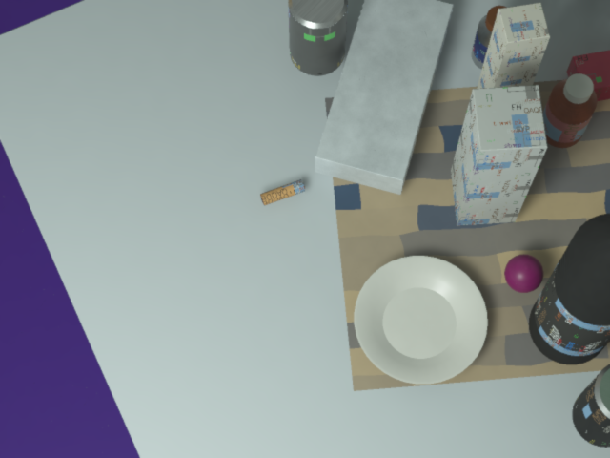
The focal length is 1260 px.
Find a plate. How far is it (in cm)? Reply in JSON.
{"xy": [420, 320], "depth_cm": 138.8}
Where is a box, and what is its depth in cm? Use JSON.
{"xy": [383, 93], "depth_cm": 144.1}
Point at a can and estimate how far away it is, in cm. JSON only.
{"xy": [317, 34], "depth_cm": 139.9}
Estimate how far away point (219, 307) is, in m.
1.398
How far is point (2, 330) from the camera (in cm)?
230.0
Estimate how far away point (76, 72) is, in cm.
150.0
